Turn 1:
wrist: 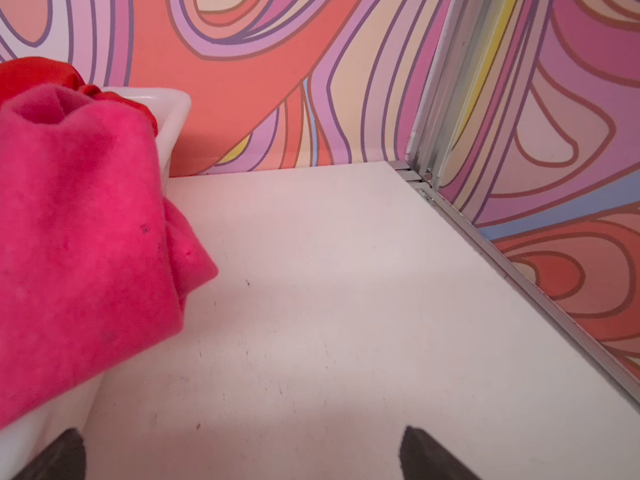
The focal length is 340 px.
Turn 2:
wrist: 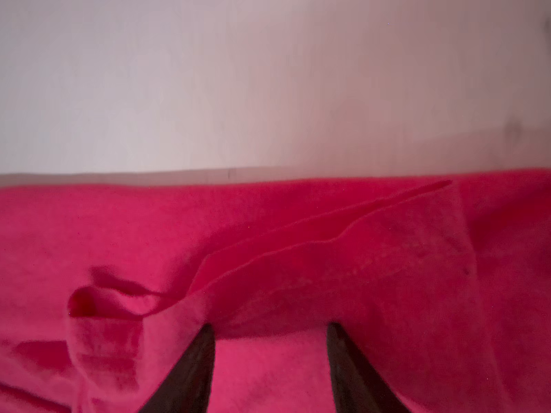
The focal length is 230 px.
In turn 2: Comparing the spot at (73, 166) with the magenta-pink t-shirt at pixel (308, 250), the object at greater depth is the spot at (73, 166).
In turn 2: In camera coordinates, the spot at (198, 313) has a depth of 3.9 inches.
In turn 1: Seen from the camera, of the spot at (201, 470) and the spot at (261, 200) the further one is the spot at (261, 200).
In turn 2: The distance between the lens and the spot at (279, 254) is 3.6 inches.
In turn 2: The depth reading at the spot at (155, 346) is 4.4 inches.
